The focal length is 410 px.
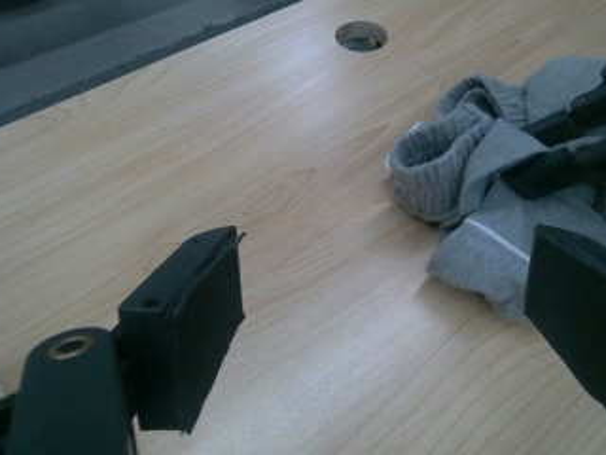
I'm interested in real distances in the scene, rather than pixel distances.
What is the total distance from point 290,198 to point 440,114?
0.425 feet

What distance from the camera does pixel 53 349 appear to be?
6.7 cm

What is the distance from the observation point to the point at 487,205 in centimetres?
23.1

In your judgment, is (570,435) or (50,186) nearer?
(570,435)

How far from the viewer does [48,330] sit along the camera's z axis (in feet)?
0.812

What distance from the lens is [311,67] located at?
1.185ft

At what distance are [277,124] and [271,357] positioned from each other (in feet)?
0.592

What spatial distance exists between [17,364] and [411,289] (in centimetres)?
22.4

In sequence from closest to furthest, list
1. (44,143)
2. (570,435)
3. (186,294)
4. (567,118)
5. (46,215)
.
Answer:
1. (186,294)
2. (570,435)
3. (567,118)
4. (46,215)
5. (44,143)

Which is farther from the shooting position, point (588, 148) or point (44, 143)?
point (44, 143)

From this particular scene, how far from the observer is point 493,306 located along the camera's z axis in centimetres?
22.8

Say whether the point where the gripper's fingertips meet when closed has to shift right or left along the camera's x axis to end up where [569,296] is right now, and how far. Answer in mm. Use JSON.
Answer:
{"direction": "right", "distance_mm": 34}

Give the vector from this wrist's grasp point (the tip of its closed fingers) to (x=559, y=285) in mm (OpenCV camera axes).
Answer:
(34, 5, -29)

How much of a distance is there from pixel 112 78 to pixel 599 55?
51.37 inches

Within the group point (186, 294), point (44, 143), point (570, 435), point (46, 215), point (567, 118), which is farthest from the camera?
point (44, 143)

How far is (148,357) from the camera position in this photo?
70 mm

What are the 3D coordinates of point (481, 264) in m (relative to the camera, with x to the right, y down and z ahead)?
(0.100, 0.021, 0.220)

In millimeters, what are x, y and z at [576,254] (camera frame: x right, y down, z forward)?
(55, 6, 78)

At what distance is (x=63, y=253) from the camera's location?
275 millimetres

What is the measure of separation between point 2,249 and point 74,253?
47mm

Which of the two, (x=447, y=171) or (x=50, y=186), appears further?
(x=50, y=186)

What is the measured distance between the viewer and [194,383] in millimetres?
76

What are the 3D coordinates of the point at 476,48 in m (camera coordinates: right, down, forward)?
(0.160, -0.165, 0.364)

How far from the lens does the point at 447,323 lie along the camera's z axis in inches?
9.10

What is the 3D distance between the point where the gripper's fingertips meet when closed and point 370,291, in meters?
0.139

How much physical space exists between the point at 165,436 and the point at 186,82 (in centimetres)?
27.3

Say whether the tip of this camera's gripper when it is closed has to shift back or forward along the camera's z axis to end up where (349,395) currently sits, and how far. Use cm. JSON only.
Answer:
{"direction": "forward", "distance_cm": 10.3}
